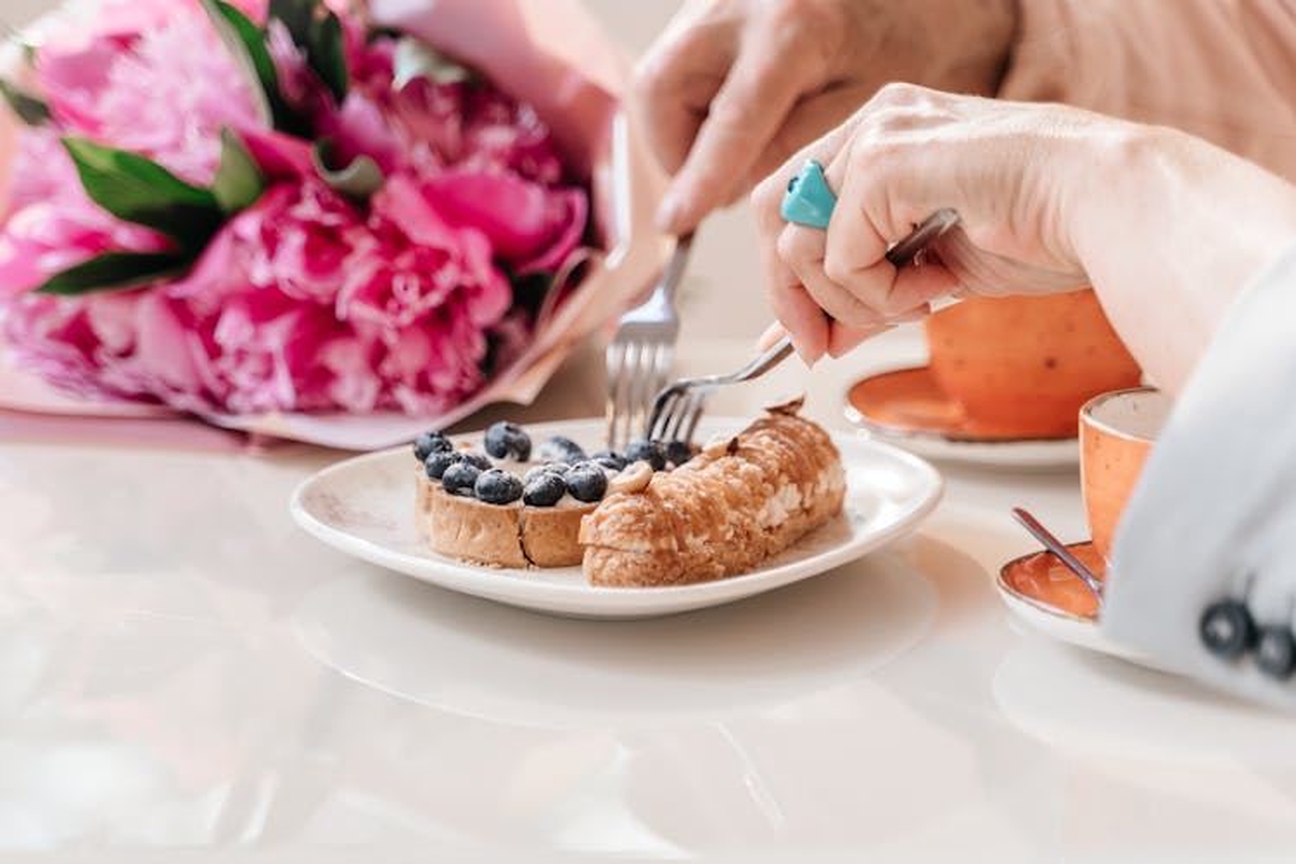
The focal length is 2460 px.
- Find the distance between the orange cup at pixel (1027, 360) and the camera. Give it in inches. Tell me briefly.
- 37.3 inches from the camera.
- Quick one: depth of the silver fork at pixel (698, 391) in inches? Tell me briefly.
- Roughly 35.3 inches from the viewpoint.
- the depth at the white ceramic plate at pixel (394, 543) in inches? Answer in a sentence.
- Its depth is about 32.9 inches.
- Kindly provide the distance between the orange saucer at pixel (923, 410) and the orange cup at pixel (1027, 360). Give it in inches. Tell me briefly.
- Just about 2.8 inches.
